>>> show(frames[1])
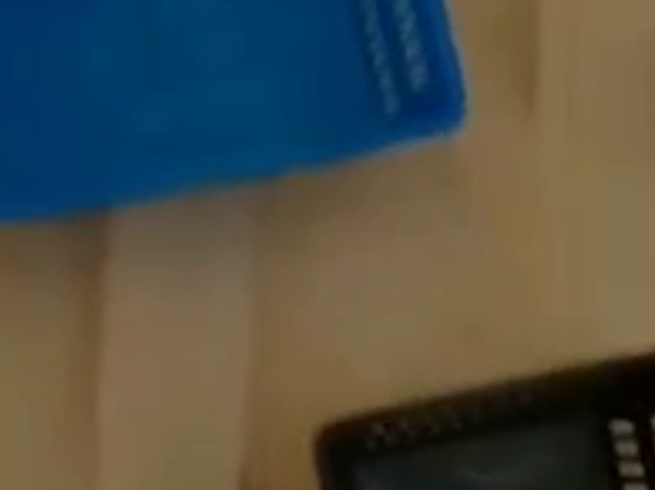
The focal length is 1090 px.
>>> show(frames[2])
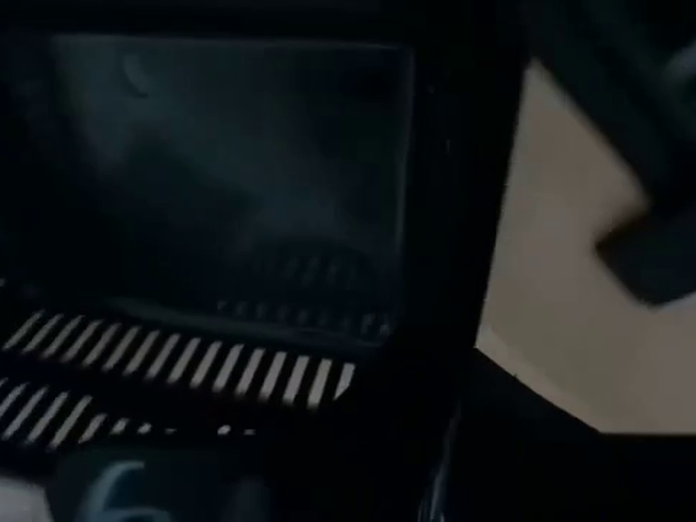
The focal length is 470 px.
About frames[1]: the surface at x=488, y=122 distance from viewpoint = 38.2 cm
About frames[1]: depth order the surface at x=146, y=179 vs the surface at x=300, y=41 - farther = the surface at x=300, y=41
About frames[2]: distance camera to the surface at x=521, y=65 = 11.9 cm
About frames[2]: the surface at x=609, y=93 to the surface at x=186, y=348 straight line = 16.5 cm
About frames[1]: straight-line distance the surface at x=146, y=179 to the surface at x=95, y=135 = 5.8 cm
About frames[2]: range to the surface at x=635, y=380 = 15.8 cm
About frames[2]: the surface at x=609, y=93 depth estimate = 11.7 cm
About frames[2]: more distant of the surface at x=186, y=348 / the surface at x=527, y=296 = the surface at x=186, y=348
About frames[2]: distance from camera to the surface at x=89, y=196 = 17.7 cm
